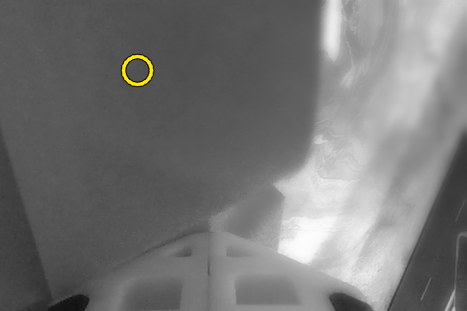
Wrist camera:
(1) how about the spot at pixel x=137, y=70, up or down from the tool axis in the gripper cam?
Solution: Up
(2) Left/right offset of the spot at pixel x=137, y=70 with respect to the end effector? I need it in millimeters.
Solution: Left by 11 millimeters
